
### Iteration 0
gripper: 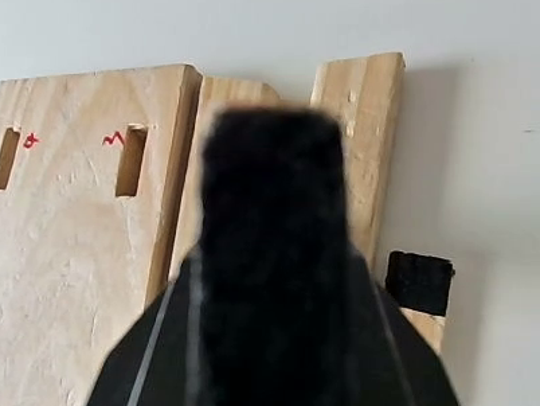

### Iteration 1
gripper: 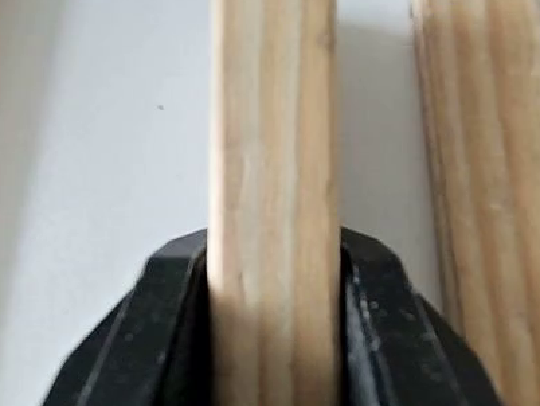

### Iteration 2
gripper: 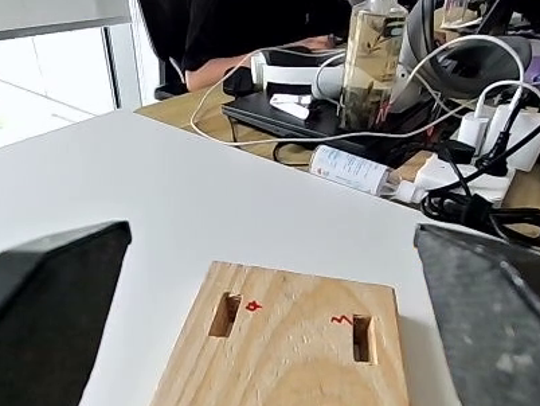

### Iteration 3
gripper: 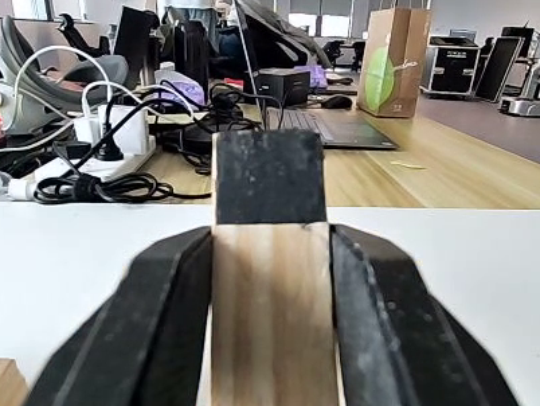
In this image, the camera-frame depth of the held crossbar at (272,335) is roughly 89 millimetres.
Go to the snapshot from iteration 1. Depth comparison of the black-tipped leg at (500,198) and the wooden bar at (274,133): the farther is the black-tipped leg.
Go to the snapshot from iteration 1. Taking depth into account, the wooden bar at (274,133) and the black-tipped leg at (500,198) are 62 millimetres apart.
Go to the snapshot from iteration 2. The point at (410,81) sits 570 millimetres from the camera.
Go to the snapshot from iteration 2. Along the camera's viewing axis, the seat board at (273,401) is 201 millimetres out.
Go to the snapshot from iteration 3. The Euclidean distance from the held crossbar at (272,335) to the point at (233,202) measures 32 millimetres.
